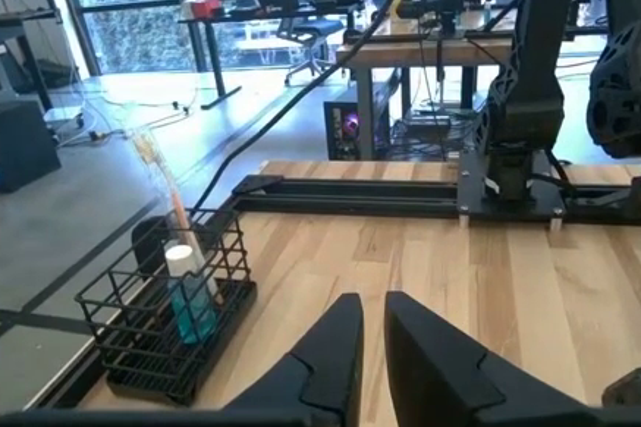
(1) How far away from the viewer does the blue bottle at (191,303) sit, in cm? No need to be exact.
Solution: About 39 centimeters from the camera.
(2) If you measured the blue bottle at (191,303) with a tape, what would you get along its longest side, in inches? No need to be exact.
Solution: I'd put the blue bottle at (191,303) at 3 inches.
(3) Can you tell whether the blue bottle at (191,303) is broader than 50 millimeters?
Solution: No
